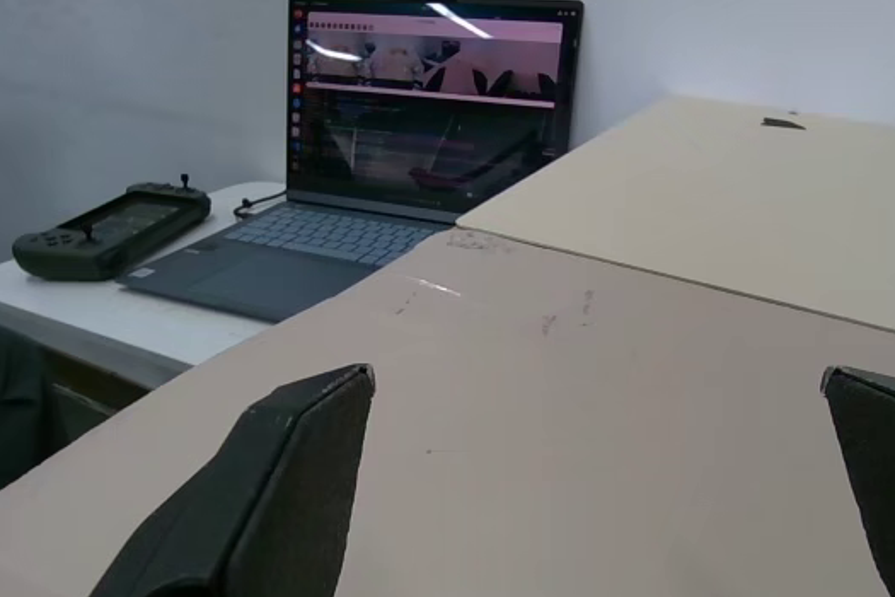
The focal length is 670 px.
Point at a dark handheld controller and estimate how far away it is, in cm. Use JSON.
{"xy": [108, 226], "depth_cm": 65.4}
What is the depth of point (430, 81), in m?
0.715
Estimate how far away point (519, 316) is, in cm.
27.6
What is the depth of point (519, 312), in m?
0.279
